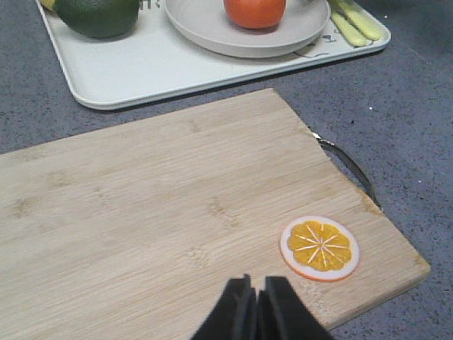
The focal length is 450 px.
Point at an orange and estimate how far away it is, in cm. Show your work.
Position in the image: (249, 16)
Edges: (227, 14), (282, 14)
Span in the image = 282 - 227 = 55 px
Physical span ≈ 6.2 cm
Distance = focal length · physical span / span in the image = 450 · 6.2 / 55 = 50.7 cm
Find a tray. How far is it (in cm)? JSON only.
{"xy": [150, 65], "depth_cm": 48.5}
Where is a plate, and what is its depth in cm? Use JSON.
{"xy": [202, 20], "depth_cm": 55.6}
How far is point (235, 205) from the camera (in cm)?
35.4
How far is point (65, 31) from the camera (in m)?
0.512
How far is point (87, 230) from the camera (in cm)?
32.7
